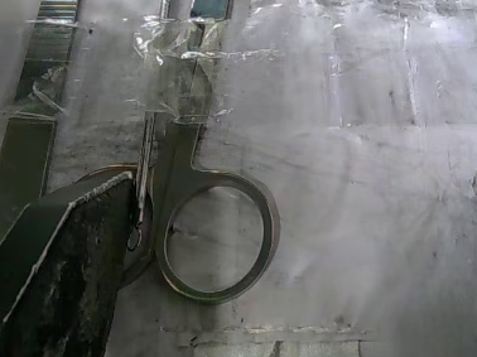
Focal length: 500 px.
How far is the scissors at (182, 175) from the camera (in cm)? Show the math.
True size: about 2.9 cm
Edge pixels: (136, 170), (265, 186)
Size in pixels = sqrt((265 - 136)^2 + (186 - 170)^2) = 130 px
Depth = focal length * true size / size in pixels = 500 * 2.9 / 130 = 11.2 cm
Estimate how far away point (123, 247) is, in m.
0.090
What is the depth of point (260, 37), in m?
0.134
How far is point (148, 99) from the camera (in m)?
0.119
